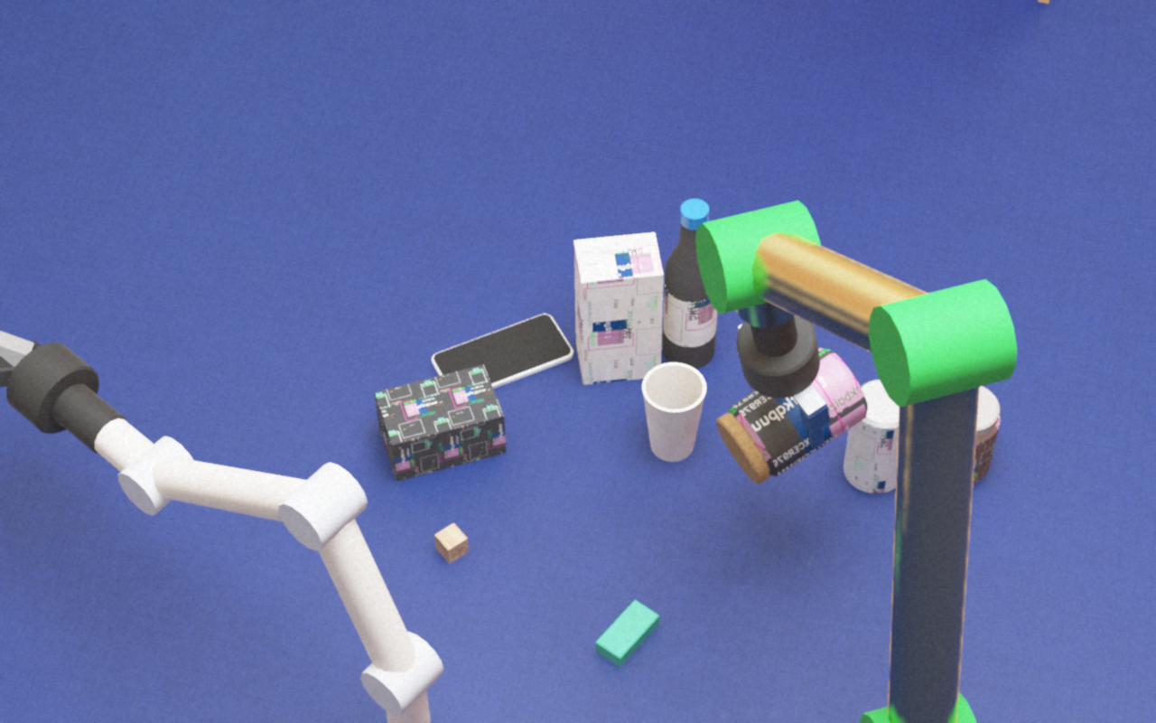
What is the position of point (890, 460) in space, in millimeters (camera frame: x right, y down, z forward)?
(331, 105, 2198)

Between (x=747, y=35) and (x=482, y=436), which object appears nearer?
(x=482, y=436)

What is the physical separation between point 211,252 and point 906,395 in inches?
45.85

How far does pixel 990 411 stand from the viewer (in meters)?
2.190

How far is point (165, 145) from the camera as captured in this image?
2612mm

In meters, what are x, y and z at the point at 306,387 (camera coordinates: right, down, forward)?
(-0.308, 0.029, 2.353)

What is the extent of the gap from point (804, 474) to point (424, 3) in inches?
36.05

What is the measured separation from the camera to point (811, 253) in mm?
1696

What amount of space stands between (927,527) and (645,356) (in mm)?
699

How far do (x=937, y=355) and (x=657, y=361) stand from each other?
80.7cm

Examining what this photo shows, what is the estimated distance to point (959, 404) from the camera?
1.590 meters

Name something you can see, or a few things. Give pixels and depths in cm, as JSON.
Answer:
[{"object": "box", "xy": [618, 307], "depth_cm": 225.7}]

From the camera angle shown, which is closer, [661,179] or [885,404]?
[885,404]

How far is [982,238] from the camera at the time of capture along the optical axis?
8.170 feet

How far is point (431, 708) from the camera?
2081 millimetres

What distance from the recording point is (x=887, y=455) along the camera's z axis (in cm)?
218.9

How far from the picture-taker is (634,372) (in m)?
2.344

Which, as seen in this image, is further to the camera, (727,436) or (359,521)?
(359,521)
